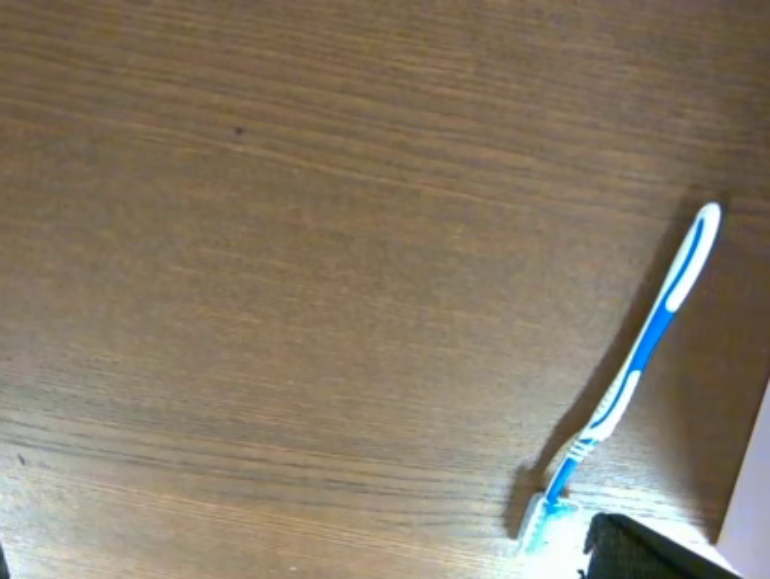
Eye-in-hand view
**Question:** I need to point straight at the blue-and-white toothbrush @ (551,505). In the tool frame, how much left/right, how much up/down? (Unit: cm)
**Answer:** right: 12.5cm, down: 13.7cm

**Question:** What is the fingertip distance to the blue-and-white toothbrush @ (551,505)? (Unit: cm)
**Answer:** 24.7cm

